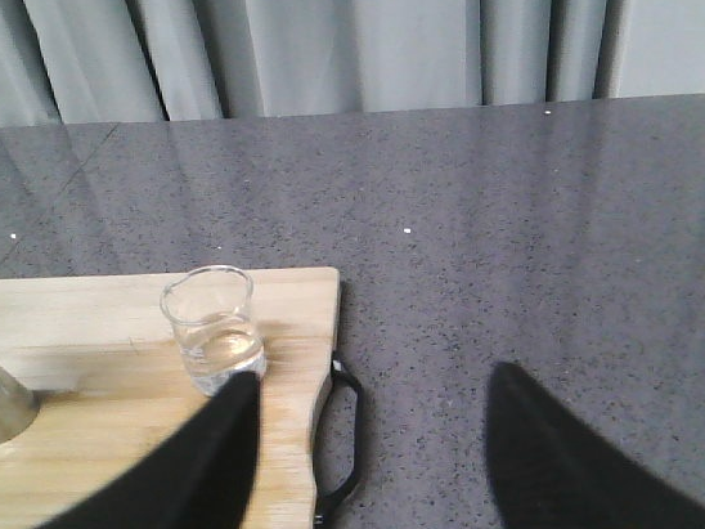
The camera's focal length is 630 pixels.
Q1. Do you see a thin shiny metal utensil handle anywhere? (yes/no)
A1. no

Q2. please estimate depth for the spot at column 82, row 438
I need it in metres. A rough figure will do. Answer in a sentence.
A2. The camera is 0.35 m from the spot at column 82, row 438.

Q3. In this picture, how far from the camera is the black handle? I need it in metres. A rough figure will do. Tell me briefly. (Use 'none' if it's out of view.)
A3. Maybe 0.35 m.

